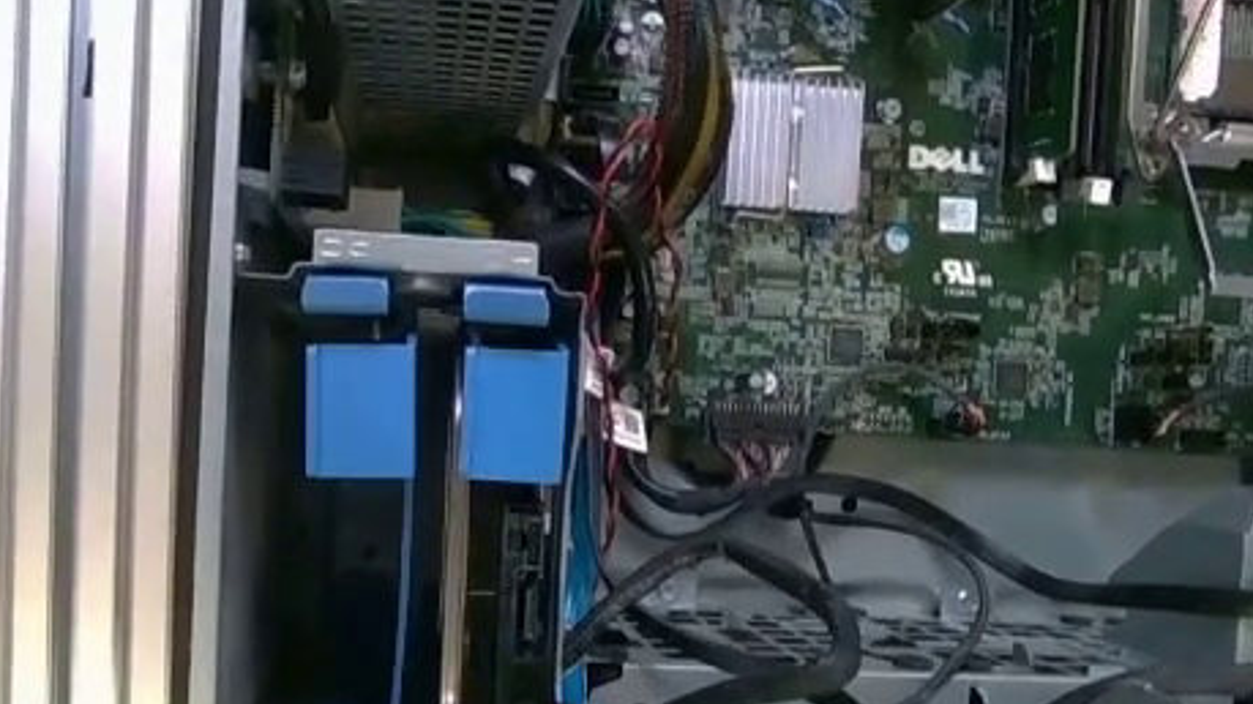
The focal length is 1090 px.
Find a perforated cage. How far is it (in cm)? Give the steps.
Location: (449, 45)
Edges: (342, 42), (566, 42)
Apparent size = 566 - 342 = 224 px
Real size ~ 5.0 cm
Depth = focal length * real size / apparent size = 1090 * 5.0 / 224 = 24.3 cm
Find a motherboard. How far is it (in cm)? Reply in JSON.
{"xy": [1079, 208], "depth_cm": 36.0}
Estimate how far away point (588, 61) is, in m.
0.343
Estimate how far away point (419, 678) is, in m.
0.252
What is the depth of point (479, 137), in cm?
31.8
